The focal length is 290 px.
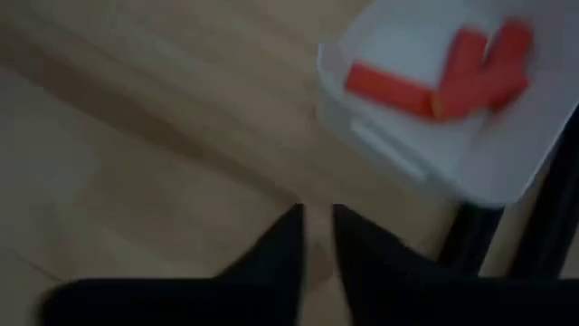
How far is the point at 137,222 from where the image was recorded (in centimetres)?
22.6

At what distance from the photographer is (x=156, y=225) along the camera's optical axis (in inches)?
8.93

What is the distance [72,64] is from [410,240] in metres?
0.31

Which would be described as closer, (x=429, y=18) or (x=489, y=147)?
(x=489, y=147)

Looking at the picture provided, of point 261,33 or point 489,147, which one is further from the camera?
point 261,33

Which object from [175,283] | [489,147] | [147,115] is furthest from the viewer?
[147,115]

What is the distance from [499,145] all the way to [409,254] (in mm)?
180

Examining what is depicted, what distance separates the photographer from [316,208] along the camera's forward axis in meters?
0.23

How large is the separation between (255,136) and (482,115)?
0.19m

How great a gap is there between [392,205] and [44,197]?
27.3 centimetres

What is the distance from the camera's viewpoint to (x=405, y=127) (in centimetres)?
24.5

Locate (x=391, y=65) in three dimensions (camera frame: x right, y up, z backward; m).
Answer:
(0.086, 0.086, -0.255)

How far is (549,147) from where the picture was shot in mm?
164

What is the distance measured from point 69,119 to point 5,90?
0.191 feet

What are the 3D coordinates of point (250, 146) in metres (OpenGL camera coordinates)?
(-0.034, 0.015, -0.241)

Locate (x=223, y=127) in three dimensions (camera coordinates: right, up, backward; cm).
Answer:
(-5.7, 3.1, -24.3)

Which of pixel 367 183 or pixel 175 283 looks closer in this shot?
pixel 175 283

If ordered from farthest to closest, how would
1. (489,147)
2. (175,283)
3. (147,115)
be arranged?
(147,115)
(489,147)
(175,283)

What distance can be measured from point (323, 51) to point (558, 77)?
16.8cm

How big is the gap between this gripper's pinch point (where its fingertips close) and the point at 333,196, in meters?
0.13

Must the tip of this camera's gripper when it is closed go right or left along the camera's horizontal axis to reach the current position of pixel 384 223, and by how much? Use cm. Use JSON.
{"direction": "right", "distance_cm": 6.4}

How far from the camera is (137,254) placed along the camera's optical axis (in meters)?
0.22

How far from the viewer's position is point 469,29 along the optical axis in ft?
0.84

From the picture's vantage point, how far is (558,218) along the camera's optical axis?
22.5 centimetres

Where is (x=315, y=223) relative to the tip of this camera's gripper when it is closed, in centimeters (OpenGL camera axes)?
(0.8, -2.8, -12.3)

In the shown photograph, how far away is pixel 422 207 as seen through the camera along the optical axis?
23.7cm

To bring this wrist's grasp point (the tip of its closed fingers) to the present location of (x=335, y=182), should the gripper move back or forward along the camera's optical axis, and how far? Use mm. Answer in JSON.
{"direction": "forward", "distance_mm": 130}
